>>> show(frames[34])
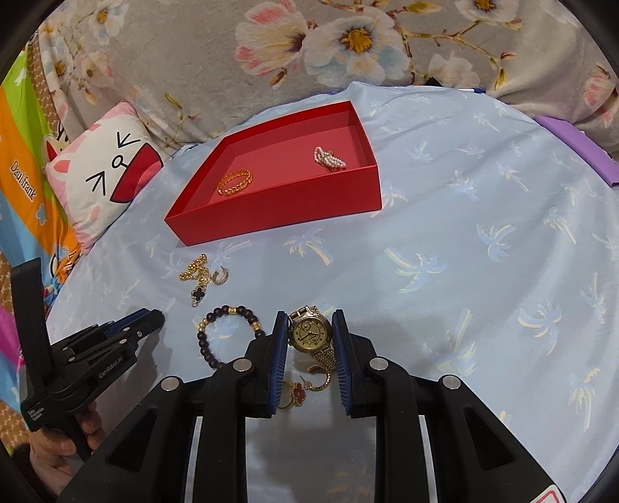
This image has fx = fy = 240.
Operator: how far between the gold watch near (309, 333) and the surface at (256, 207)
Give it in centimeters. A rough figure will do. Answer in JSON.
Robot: {"estimate_cm": 15}
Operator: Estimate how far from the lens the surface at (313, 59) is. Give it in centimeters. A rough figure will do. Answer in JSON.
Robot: {"estimate_cm": 39}
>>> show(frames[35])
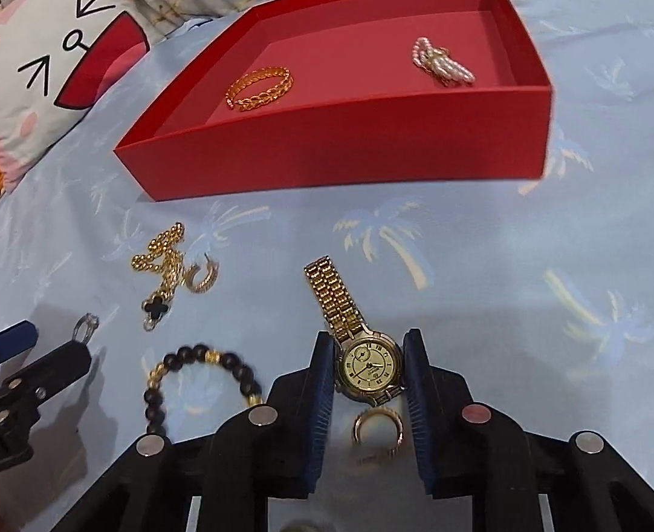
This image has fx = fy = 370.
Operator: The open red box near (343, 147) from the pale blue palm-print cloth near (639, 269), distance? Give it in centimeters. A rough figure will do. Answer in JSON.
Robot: {"estimate_cm": 14}
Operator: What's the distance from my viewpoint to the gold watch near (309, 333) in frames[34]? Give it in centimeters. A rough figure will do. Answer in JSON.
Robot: {"estimate_cm": 11}
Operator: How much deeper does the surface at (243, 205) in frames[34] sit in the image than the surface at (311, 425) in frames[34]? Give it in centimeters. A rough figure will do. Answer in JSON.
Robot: {"estimate_cm": 11}
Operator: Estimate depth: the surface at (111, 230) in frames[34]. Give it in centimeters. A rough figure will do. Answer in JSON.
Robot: {"estimate_cm": 45}
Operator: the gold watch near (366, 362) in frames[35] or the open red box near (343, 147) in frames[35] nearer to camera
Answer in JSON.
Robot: {"estimate": "gold watch"}
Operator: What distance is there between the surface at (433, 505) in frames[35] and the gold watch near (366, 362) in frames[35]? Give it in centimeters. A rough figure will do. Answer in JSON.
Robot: {"estimate_cm": 5}
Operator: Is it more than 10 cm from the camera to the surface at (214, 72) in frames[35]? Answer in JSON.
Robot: {"estimate": true}
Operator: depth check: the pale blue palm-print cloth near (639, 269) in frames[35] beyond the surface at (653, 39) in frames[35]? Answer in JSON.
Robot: {"estimate": false}
